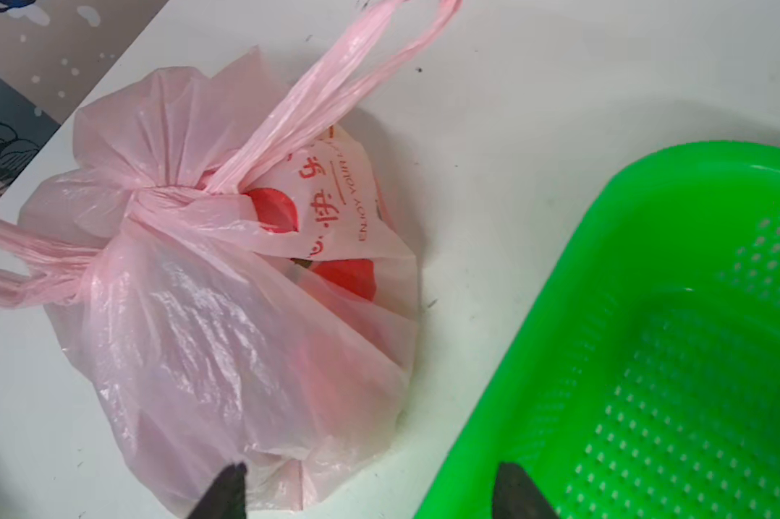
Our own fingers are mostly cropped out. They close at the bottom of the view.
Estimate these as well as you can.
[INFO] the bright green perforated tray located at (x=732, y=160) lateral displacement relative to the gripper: right by 166 millimeters
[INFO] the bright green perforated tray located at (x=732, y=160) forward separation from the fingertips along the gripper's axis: 150 millimeters
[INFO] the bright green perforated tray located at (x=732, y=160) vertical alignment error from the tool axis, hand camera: up by 7 millimeters
